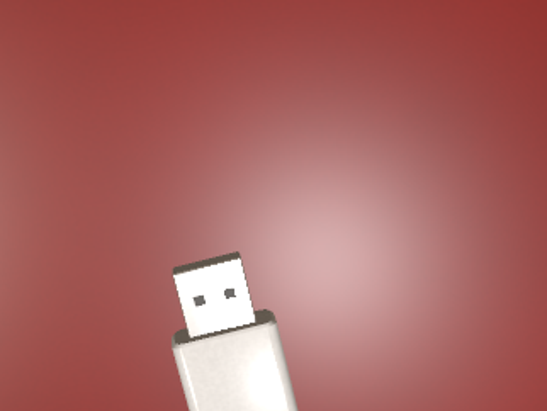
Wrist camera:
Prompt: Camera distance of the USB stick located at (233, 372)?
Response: 0.161 m

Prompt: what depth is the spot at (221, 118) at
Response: 0.160 m

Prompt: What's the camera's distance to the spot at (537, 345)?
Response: 0.175 m

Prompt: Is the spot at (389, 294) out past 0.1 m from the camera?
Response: yes

